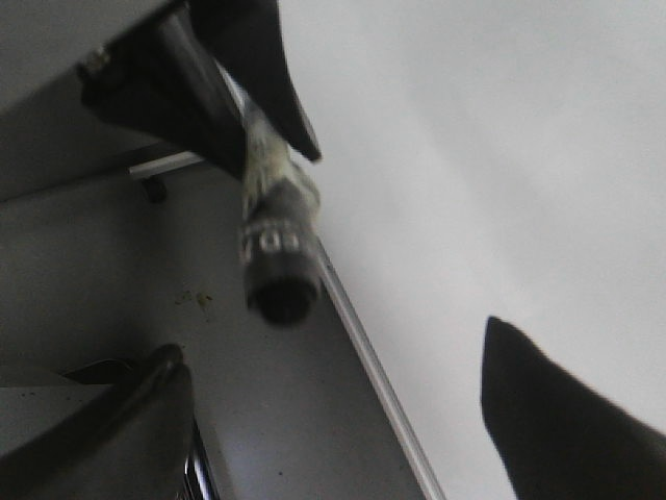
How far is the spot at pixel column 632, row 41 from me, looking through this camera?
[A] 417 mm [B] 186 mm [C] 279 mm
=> C
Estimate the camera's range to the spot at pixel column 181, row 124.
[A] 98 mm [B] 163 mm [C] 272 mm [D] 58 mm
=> B
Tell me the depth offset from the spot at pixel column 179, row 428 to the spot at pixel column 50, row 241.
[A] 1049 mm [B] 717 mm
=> A
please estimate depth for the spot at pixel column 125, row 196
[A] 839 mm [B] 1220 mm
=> B
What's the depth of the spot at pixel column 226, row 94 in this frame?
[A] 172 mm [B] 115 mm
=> A
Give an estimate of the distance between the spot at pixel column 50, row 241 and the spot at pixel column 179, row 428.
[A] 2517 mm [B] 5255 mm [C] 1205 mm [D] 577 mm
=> C
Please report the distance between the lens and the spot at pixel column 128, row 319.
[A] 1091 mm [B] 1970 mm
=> A
